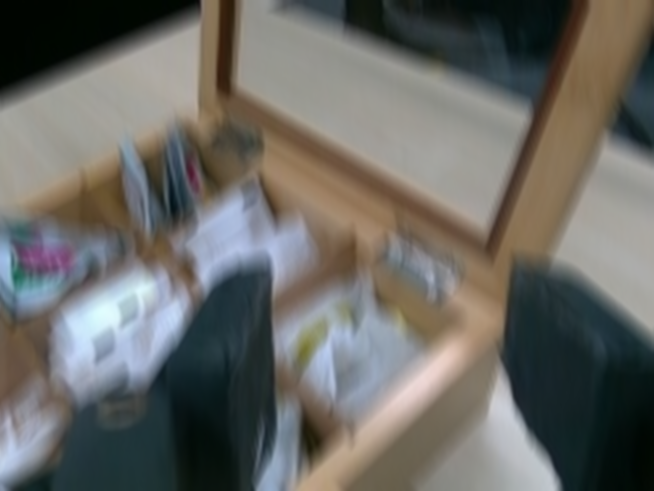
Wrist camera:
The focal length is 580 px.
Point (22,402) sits 25.9 centimetres from the camera.
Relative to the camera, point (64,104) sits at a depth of 51.7 centimetres.
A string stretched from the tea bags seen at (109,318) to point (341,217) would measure 11.7 centimetres.
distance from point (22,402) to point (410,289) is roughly 18.2 centimetres
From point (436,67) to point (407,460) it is 16.2 centimetres.
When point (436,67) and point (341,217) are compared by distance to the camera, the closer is point (436,67).
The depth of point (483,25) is 21.6 centimetres.
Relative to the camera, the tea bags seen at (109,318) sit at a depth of 26.0 centimetres.
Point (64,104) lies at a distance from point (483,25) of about 42.2 centimetres.
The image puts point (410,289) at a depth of 25.1 centimetres.
